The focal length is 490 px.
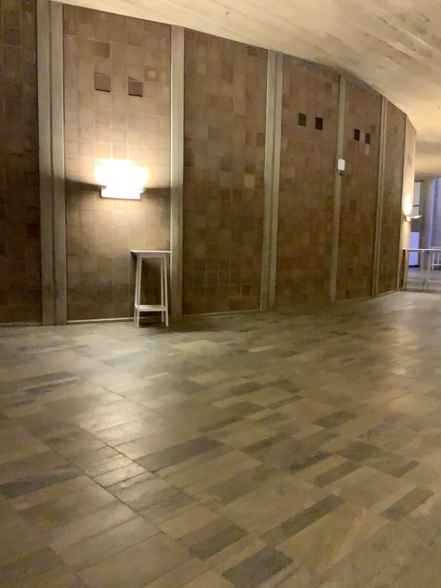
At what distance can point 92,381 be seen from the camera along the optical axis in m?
4.61

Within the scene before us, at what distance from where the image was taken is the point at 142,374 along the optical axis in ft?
15.9

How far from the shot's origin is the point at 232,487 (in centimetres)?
274

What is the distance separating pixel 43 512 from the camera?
2.47 meters

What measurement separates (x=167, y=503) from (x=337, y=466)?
1.10m

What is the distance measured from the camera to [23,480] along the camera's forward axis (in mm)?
2785

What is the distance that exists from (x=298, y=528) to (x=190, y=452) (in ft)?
3.27

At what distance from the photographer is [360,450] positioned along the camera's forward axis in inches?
128

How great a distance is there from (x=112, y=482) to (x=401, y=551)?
1.54 m

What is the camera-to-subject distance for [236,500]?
260cm

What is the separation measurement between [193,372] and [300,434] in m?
1.71

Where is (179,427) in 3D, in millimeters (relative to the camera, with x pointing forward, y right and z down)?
(3600, -297, 1028)

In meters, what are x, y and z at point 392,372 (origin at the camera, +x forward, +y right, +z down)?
(4.98, 1.76, 0.86)

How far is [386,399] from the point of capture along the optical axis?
13.8ft

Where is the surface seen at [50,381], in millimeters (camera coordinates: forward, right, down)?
(4578, -1582, 877)

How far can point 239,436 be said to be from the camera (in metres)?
3.45
